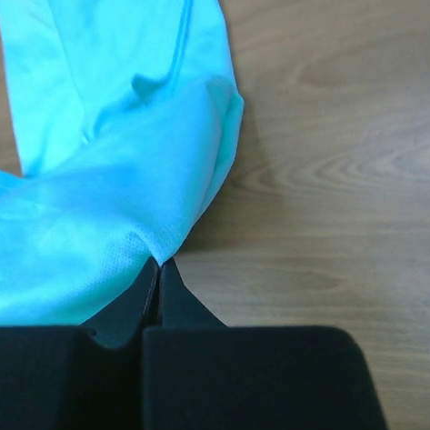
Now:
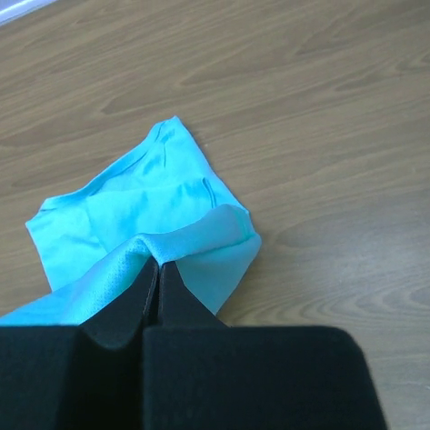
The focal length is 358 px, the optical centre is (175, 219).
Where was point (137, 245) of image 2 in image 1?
moved
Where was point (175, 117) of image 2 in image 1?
out of view
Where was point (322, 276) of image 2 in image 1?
[353, 126]
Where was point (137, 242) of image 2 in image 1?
moved
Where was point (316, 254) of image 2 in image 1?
[350, 96]
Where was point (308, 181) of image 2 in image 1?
out of view
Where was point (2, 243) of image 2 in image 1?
out of view
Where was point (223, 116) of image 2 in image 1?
out of view
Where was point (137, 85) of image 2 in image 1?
out of view
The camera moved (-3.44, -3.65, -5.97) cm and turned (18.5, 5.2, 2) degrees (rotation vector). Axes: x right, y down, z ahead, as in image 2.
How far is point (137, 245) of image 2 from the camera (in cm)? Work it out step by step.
Same point in image 1: it moved, so can't triangulate
Depth by eye ~ 15.3 cm
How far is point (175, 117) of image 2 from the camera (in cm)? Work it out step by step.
Same point in image 1: out of view, so can't triangulate
Depth by eye ~ 40.5 cm
